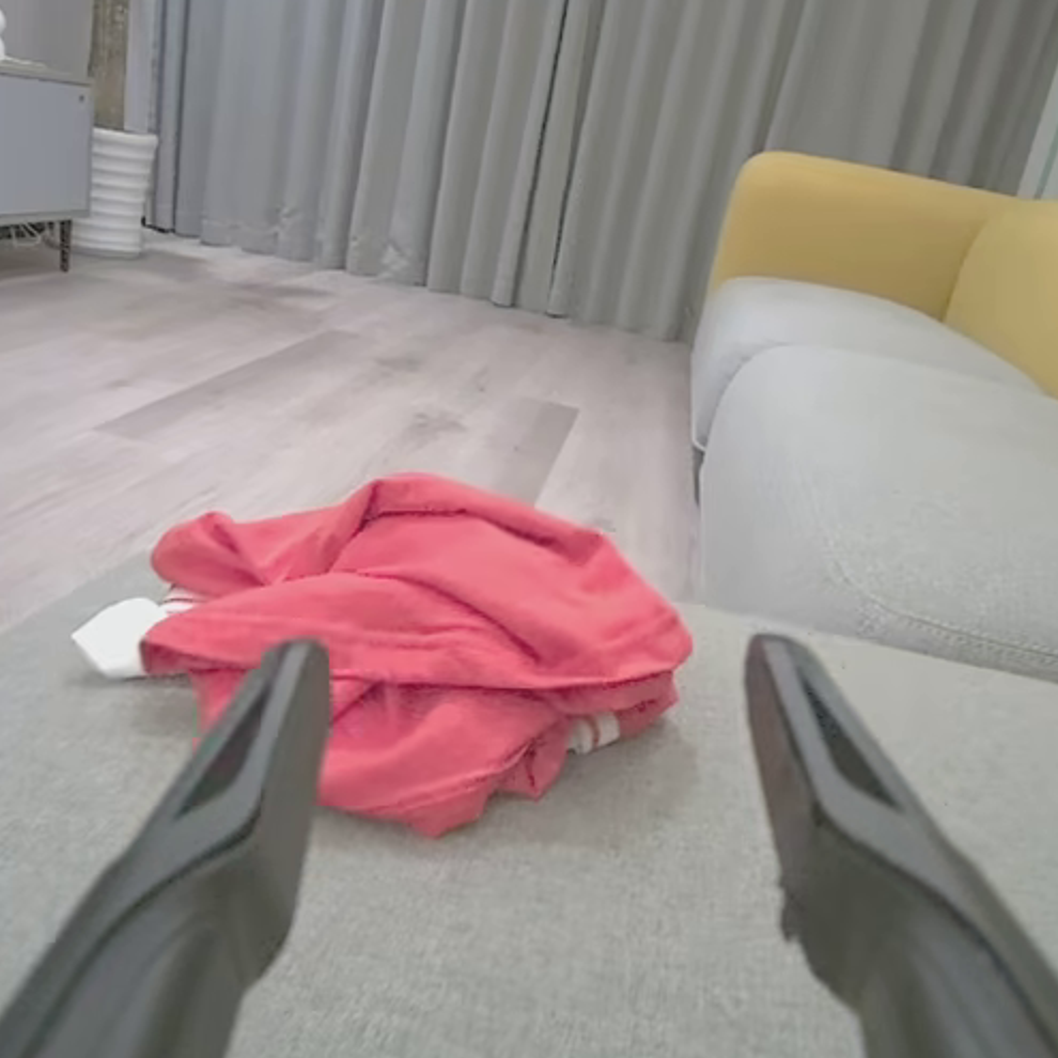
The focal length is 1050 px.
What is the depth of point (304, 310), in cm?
286.4
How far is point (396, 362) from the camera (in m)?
2.490
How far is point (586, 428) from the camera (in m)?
2.256
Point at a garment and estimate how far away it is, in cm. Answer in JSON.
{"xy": [426, 638], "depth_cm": 31.2}
